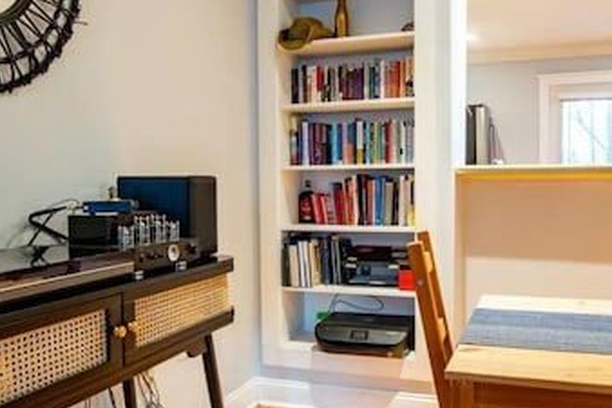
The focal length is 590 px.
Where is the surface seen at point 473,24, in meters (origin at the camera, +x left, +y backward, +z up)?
(-1.38, -4.70, 1.47)

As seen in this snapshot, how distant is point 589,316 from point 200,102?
1.58m

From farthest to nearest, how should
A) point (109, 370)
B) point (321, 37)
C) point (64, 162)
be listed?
point (321, 37), point (64, 162), point (109, 370)

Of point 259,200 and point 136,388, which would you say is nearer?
point 136,388

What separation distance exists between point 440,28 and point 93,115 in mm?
1391

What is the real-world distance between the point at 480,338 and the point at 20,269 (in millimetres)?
974

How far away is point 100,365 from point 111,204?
43 cm

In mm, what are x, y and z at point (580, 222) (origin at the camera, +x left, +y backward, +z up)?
(-1116, -2290, -73)

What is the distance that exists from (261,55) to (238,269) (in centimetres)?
95

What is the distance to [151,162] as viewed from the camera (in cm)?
204

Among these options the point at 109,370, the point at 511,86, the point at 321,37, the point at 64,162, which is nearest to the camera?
the point at 109,370

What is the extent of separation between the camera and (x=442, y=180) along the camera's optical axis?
7.88 feet

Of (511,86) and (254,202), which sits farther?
(511,86)

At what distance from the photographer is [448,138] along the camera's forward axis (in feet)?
7.84

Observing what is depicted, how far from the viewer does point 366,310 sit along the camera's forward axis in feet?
9.09

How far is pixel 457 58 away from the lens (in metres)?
2.46

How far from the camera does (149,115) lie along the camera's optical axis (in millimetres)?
2038

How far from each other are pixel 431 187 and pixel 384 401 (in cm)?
95

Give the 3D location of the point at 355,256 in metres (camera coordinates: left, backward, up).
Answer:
(-0.23, -2.66, -0.24)

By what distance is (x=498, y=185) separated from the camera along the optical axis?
2.43 meters

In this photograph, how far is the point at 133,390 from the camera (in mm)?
1838

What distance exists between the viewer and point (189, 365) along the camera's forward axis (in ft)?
7.43

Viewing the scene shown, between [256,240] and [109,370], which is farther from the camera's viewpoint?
[256,240]
